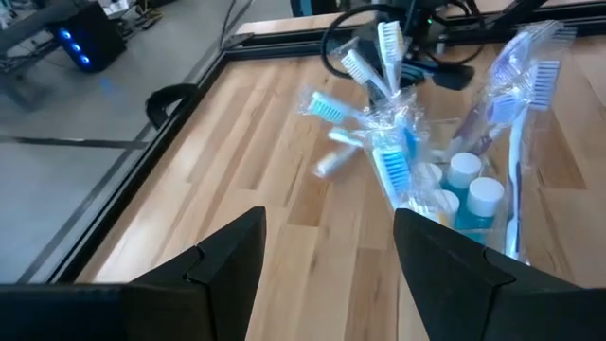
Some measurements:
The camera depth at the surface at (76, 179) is 193.4 centimeters.
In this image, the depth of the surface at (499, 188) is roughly 21.5 centimeters.
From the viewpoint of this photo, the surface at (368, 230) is 32.4 centimeters away.
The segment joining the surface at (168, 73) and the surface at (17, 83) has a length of 174.9 centimeters.
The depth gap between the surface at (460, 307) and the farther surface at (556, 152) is 26.8 centimeters.
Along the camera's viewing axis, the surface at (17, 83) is 308.3 centimeters out.
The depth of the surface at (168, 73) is 270.1 centimeters.
